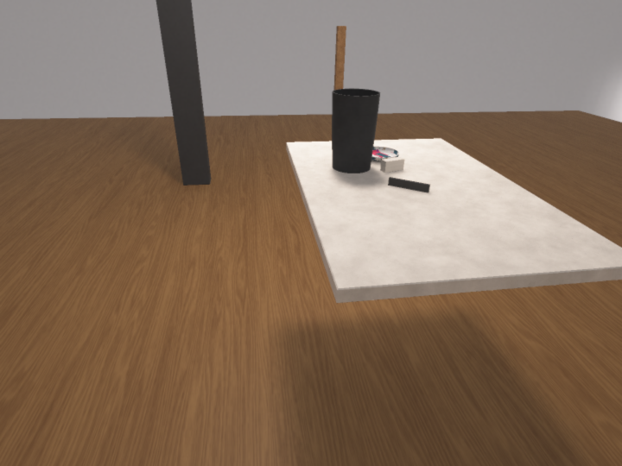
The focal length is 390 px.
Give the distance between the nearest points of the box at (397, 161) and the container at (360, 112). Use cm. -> 2.8
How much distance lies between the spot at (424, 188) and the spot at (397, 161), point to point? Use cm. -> 16.4
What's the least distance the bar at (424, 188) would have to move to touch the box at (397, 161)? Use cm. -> 8.9
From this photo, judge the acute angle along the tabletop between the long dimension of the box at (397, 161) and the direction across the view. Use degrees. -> 25
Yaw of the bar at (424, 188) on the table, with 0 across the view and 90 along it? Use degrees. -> 28
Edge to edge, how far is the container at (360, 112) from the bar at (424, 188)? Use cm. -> 10.4
